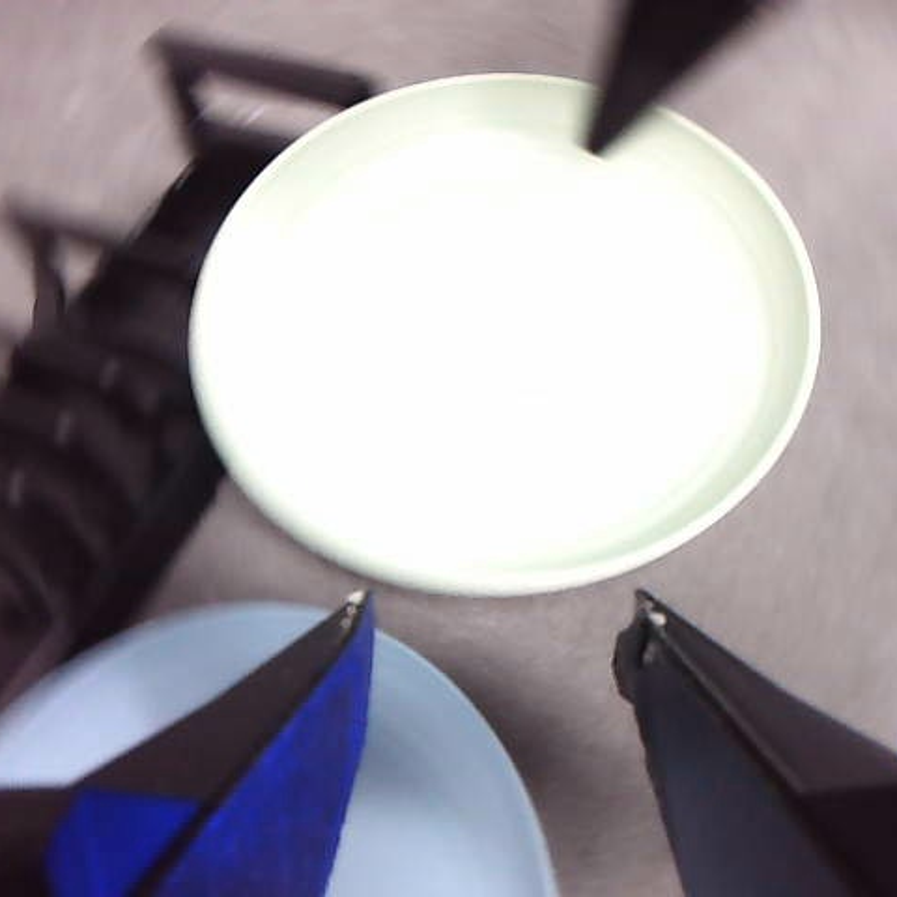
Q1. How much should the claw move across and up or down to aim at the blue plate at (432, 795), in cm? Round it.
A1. left: 2 centimetres and down: 13 centimetres

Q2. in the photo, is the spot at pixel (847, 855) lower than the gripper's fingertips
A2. yes

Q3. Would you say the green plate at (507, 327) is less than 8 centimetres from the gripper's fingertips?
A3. no

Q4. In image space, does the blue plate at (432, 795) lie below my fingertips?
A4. yes

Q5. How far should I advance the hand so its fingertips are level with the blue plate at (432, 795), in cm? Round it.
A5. 10 centimetres

